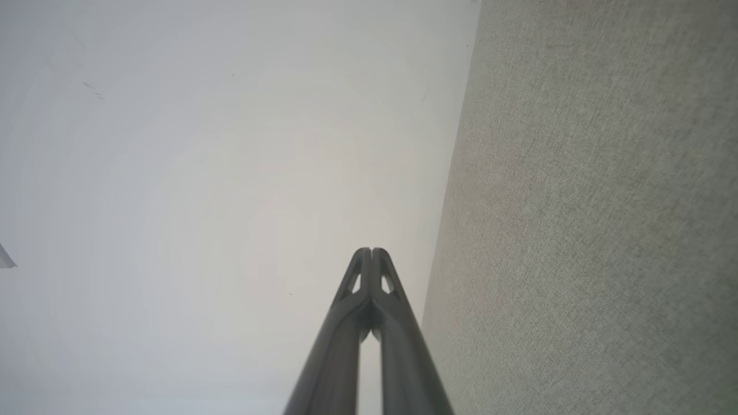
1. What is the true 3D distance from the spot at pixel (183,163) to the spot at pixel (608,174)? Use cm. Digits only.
57.6
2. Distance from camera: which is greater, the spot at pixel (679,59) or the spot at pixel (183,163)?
spot at pixel (183,163)
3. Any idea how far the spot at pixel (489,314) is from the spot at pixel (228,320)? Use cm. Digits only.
59.2
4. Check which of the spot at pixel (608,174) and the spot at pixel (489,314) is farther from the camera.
spot at pixel (489,314)
